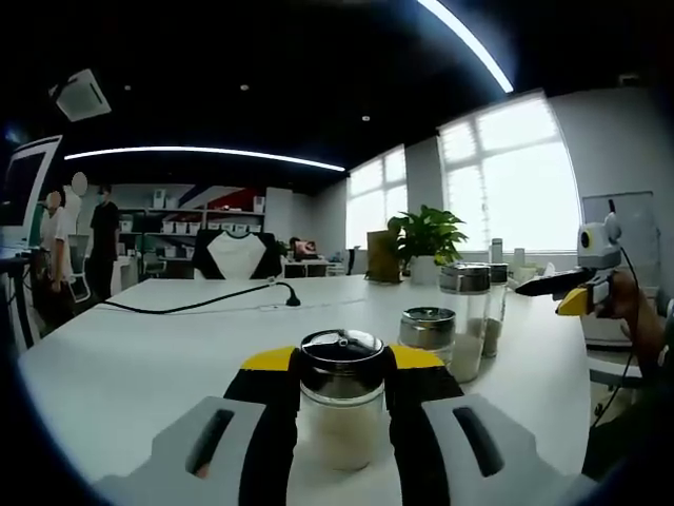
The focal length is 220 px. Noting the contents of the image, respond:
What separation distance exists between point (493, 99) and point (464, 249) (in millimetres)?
1912

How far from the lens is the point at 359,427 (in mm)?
97

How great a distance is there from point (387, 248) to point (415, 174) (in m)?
2.375

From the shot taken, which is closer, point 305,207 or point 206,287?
point 206,287

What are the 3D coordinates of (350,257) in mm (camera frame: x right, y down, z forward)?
(53, 66, 2021)

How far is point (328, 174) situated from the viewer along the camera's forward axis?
502.1 cm

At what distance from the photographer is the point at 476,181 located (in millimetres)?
2182

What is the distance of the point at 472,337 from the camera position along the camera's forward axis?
0.584 feet

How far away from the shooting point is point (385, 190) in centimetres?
361.2

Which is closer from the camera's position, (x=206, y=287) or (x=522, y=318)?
(x=522, y=318)

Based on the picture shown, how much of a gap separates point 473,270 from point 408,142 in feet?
11.339

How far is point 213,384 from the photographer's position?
16.4cm

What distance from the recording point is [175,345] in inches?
8.79

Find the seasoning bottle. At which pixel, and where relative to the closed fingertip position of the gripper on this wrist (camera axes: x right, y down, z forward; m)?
(341, 399), offset (0.001, 0.024, -0.031)

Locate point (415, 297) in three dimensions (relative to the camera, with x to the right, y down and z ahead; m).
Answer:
(0.222, 0.148, 0.659)

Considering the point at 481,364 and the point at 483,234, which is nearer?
the point at 481,364

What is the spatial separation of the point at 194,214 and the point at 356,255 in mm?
3942

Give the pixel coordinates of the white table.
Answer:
(137, 348)

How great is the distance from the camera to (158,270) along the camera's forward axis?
3407 millimetres
